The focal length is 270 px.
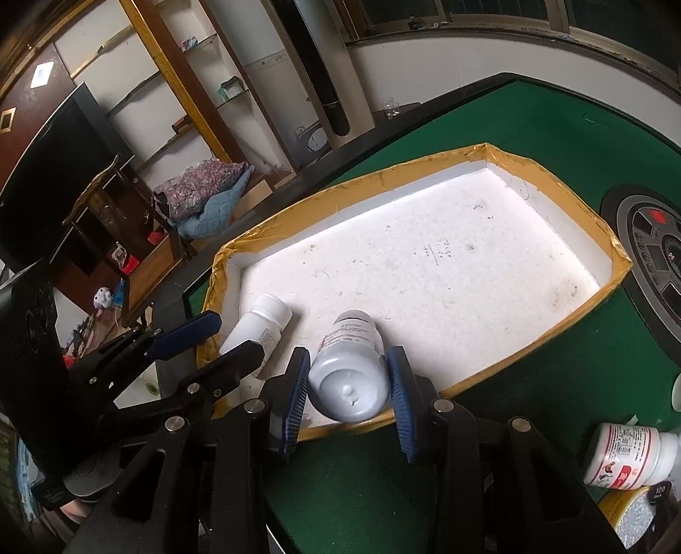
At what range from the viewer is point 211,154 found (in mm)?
1517

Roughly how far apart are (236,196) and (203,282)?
1221 mm

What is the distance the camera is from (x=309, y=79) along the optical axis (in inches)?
53.04

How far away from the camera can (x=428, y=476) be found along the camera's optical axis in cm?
11.5

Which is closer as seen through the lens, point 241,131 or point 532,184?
point 532,184

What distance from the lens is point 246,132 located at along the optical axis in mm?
1587

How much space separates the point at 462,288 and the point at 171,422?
0.600 ft

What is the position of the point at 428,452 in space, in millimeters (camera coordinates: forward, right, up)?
(61, 25, -49)

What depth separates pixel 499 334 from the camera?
0.488ft

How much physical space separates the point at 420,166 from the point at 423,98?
1577mm

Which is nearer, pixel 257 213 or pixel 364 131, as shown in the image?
pixel 257 213

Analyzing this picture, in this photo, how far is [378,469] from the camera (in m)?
0.128

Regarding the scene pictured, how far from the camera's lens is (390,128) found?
1.179ft

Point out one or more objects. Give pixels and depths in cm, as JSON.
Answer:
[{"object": "labelled bottle", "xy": [350, 372], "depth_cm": 9.7}]

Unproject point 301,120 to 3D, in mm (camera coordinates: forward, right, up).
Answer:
(1779, -292, 1183)

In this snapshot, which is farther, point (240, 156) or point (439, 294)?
point (240, 156)

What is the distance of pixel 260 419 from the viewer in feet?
0.234

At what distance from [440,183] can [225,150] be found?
5.524 feet
